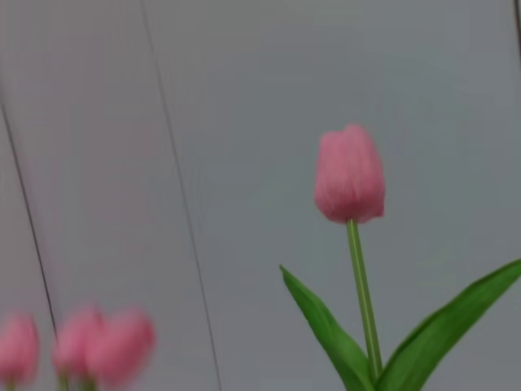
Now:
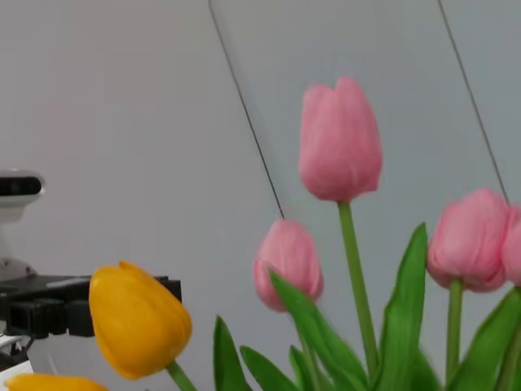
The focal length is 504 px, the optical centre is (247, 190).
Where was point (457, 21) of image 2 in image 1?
[174, 118]
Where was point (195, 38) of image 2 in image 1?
out of view
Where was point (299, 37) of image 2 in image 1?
[57, 92]
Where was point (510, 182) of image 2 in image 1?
[198, 243]
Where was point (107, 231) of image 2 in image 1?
out of view
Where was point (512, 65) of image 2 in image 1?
[205, 160]
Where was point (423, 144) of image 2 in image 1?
[145, 204]
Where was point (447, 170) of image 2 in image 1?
[160, 227]
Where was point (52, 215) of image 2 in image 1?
out of view
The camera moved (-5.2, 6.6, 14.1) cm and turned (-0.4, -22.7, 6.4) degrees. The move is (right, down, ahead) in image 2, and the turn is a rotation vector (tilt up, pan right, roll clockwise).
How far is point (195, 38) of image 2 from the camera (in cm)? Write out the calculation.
Same point in image 1: out of view, so can't triangulate
Depth ≈ 73.8 cm
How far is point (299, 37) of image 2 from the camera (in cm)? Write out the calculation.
Same point in image 1: (57, 92)
Lens distortion: small
Corrected for the turn = (57, 92) rotated by (0.4, 22.7, -6.4) degrees = (255, 105)
Parallax in y = 105 - 37 = 68 px
Pixels from centre = 105 - 190 = -85 px
Depth = (focal length × move down - pixels from centre × move ahead) / parallax = (504 × 6.6 - (-85) × 14.1) / 68 = (3326.4 - (-1198.5)) / 68 = 4524.9 / 68 = 66.5 cm
